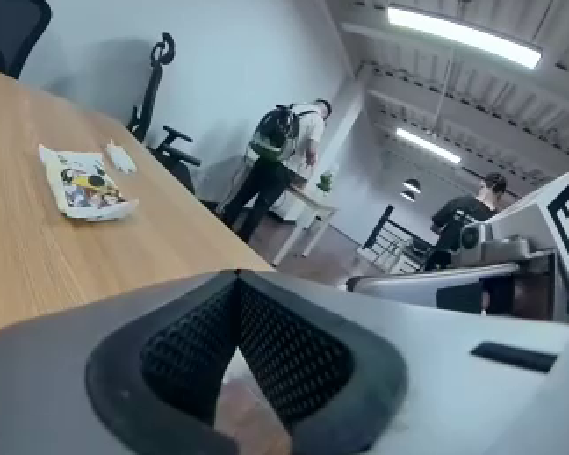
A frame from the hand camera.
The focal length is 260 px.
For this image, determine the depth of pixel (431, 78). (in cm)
366.1 cm.
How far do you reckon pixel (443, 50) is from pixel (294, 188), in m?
My estimate is 2.308 m.
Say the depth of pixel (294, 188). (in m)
The camera is 2.757 m from pixel (294, 188).
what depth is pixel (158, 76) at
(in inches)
Roughly 50.2 in from the viewpoint.
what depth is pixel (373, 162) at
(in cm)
549.0 cm, roughly.
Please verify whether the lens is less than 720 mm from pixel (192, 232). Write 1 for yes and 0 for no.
1
